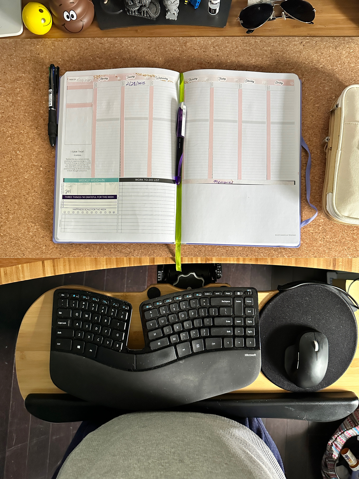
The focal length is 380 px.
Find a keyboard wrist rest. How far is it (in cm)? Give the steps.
Pixel: (154, 380)
Opposite edges: (55, 383), (258, 374)
Span in the image = √((258 - 55)² + (383 - 374)²) = 203 px
True span ≈ 33.4 cm
Depth = focal length · true span / span in the image = 380 · 33.4 / 203 = 62.5 cm
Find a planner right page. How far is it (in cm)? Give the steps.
Pixel: (242, 159)
Opposite edges: (241, 71), (242, 243)
Span in the image = √((242 - 241)² + (243 - 71)²) = 172 px
True span ≈ 29.6 cm
Depth = focal length · true span / span in the image = 380 · 29.6 / 172 = 65.4 cm
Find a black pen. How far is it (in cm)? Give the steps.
Pixel: (53, 103)
Opposite edges: (52, 145), (53, 64)
Span in the image = √((53 - 52)² + (145 - 64)²) = 81 px
True span ≈ 14.1 cm
Depth = focal length · true span / span in the image = 380 · 14.1 / 81 = 66.1 cm
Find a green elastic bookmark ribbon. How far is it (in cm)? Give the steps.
Pixel: (178, 201)
Opposite edges: (177, 270), (181, 73)
Span in the image = √((181 - 177)² + (270 - 73)²) = 197 px
True span ≈ 34.1 cm
Depth = focal length · true span / span in the image = 380 · 34.1 / 197 = 65.8 cm
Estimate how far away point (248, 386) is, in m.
0.664
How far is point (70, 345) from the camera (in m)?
0.645
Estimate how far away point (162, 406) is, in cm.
63.5
